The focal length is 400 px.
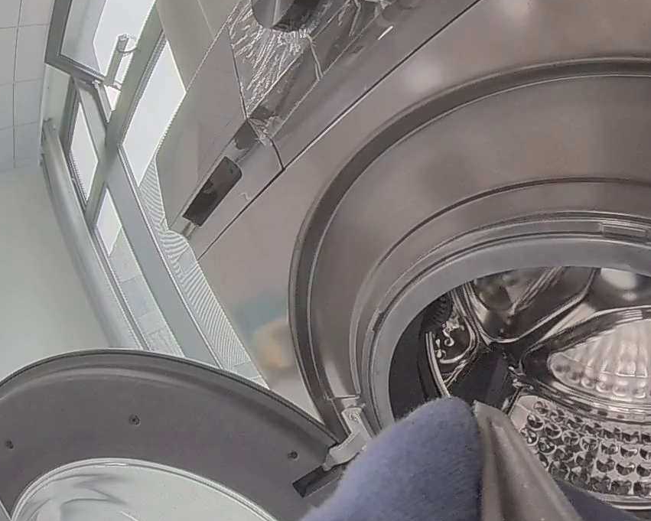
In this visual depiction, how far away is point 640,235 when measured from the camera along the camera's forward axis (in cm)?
12.9

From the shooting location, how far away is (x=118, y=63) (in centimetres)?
223.0

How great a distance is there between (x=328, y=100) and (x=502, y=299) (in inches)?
17.51

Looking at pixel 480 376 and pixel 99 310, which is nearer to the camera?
pixel 480 376

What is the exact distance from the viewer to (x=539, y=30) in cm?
12.4

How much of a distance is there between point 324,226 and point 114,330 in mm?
3921

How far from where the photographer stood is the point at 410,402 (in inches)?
12.85

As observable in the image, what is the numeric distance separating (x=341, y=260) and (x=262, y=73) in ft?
0.438

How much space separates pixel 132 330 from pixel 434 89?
3.991 m

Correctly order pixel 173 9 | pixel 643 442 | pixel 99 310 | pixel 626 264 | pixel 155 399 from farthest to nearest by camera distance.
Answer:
1. pixel 99 310
2. pixel 173 9
3. pixel 643 442
4. pixel 155 399
5. pixel 626 264

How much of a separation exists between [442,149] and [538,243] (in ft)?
0.221

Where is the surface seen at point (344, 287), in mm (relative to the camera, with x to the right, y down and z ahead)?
(13, 19, 289)

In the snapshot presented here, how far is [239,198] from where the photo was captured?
0.323 metres

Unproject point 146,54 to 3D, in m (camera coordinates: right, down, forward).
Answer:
(-1.040, -1.059, 2.003)

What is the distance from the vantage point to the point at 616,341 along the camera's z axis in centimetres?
43.4

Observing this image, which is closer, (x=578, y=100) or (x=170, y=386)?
(x=578, y=100)

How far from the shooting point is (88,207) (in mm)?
3513

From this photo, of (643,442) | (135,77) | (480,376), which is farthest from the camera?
(135,77)

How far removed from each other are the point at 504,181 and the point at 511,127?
0.028m

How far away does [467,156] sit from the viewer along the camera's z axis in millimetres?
179

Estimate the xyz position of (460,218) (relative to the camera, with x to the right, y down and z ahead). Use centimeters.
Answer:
(7.0, -2.1, 19.8)

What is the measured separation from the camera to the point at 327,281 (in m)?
0.298

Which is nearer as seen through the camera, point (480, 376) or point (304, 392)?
point (304, 392)
